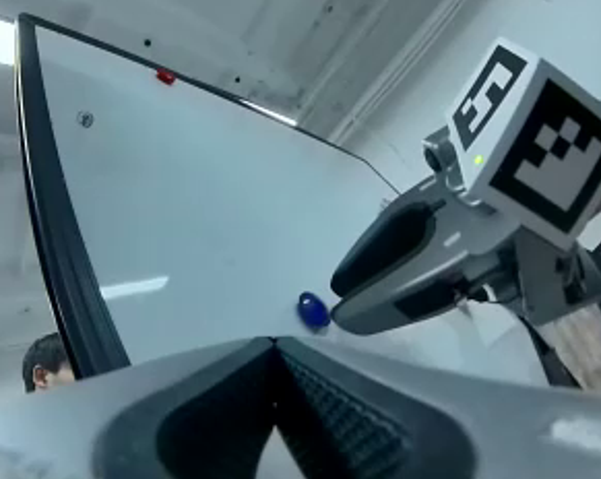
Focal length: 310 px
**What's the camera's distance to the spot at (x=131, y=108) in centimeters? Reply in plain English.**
The camera sees the spot at (x=131, y=108) at a depth of 26.3 cm.

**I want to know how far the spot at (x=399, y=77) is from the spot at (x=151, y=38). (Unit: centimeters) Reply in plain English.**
The distance from the spot at (x=399, y=77) to the spot at (x=151, y=38) is 282.3 cm.

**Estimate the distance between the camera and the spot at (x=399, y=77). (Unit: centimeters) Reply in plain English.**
The spot at (x=399, y=77) is at a depth of 338.3 cm.

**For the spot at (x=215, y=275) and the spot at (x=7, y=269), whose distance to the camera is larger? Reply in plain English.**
Measured from the camera, the farther of the spot at (x=215, y=275) and the spot at (x=7, y=269) is the spot at (x=7, y=269).

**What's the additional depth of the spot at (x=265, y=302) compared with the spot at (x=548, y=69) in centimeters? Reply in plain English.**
Behind the spot at (x=548, y=69), at a greater camera distance, sits the spot at (x=265, y=302), by 11.3 cm.

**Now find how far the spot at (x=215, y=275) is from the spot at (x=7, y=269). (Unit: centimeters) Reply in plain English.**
The vector from the spot at (x=7, y=269) to the spot at (x=215, y=275) has a length of 410.8 cm.

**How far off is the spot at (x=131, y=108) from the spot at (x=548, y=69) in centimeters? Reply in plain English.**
A straight line from the spot at (x=548, y=69) to the spot at (x=131, y=108) would be 32.4 cm long.

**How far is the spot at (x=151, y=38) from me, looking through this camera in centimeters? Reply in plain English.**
Looking through the camera, the spot at (x=151, y=38) is about 198.6 cm away.

